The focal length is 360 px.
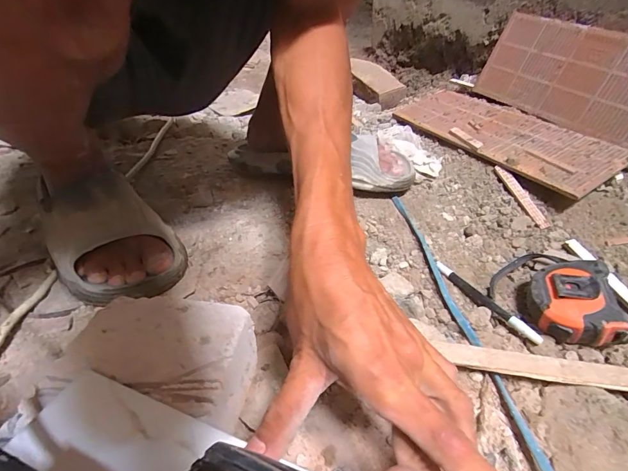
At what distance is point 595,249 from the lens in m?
0.43

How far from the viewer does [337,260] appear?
0.23m

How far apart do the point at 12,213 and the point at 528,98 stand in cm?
87.8

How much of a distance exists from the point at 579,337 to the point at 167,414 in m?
0.37

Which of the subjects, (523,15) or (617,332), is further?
(523,15)

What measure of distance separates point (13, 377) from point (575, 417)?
499 millimetres

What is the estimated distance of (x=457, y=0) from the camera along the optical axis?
0.83 meters

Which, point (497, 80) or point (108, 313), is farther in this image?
point (497, 80)

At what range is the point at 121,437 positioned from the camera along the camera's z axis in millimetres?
212

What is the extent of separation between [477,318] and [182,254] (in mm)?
352

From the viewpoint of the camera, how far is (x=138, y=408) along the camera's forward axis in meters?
0.23

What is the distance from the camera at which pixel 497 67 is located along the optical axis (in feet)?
2.39

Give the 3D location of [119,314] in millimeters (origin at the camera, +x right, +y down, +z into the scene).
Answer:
(-151, 63, 296)

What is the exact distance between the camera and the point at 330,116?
30.5 cm

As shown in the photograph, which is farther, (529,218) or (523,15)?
(523,15)

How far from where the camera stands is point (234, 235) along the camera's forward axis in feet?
1.65

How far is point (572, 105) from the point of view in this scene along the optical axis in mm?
604

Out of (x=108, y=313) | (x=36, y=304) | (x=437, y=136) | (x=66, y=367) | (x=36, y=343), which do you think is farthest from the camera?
(x=437, y=136)

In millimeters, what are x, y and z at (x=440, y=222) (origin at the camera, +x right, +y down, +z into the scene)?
(188, -19, 511)

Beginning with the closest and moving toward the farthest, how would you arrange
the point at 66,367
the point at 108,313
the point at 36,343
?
the point at 66,367
the point at 108,313
the point at 36,343

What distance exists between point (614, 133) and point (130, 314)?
2.385 ft

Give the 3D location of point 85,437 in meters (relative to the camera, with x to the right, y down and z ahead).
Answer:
(-0.128, 0.114, 0.211)

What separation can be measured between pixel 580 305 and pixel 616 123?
1.329ft
